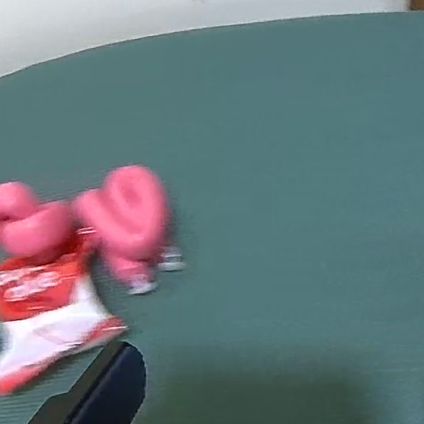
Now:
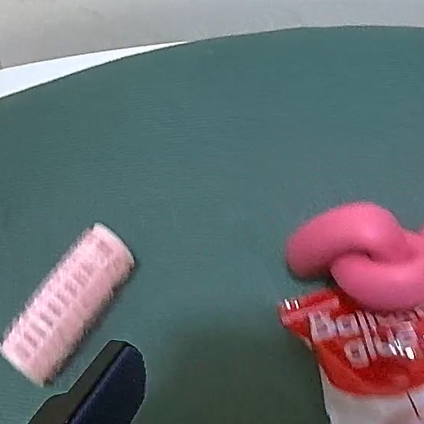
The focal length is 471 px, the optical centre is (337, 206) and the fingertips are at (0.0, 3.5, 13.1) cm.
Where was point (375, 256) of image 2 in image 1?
[14, 219]
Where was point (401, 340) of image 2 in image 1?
[39, 280]
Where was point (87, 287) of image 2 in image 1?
out of view
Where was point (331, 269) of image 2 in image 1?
out of view
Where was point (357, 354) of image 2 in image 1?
[13, 294]
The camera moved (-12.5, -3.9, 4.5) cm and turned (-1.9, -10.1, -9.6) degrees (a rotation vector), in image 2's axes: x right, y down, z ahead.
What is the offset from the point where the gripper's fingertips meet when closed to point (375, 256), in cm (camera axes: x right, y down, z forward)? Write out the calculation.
Match in image 1: (14, 219)
Lens distortion: too large to triangulate
Depth by eye ≈ 15.4 cm
Right of the camera = (x − centre x) × depth ÷ focal length = (375 − 337) × 15.4 ÷ 471 = 1.2 cm
Down from the camera = (y − centre y) × depth ÷ focal length = (256 − 206) × 15.4 ÷ 471 = 1.6 cm
From the fingertips = (right, down, depth) − fingertips = (1.2, 1.6, 15.4) − (0.0, 3.5, 13.1) = (1.2, -1.9, 2.3) cm
If I closed now, would that point be between the fingertips? no
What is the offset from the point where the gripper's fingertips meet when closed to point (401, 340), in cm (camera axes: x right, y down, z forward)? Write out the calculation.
Match in image 1: (39, 280)
Lens distortion: too large to triangulate
Depth by eye ≈ 15.8 cm
Right of the camera = (x − centre x) × depth ÷ focal length = (401 − 337) × 15.8 ÷ 471 = 2.1 cm
Down from the camera = (y − centre y) × depth ÷ focal length = (340 − 206) × 15.8 ÷ 471 = 4.5 cm
From the fingertips = (right, down, depth) − fingertips = (2.1, 4.5, 15.8) − (0.0, 3.5, 13.1) = (2.1, 1.0, 2.7) cm
If I closed now, would that point be between the fingertips? no
